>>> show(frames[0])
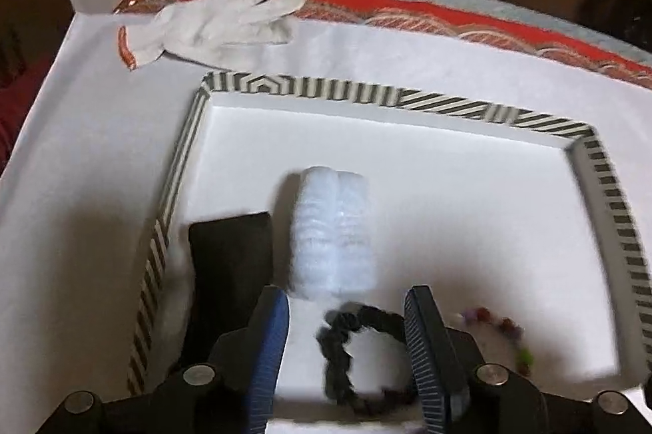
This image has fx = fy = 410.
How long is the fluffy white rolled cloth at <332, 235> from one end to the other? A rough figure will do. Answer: 0.08 m
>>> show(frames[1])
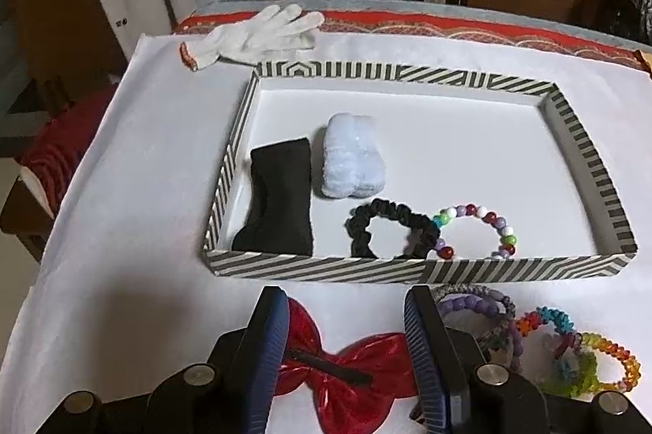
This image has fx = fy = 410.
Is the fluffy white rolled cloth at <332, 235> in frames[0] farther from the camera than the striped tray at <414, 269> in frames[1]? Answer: no
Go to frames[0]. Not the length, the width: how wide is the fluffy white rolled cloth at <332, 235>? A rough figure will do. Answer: 0.05 m
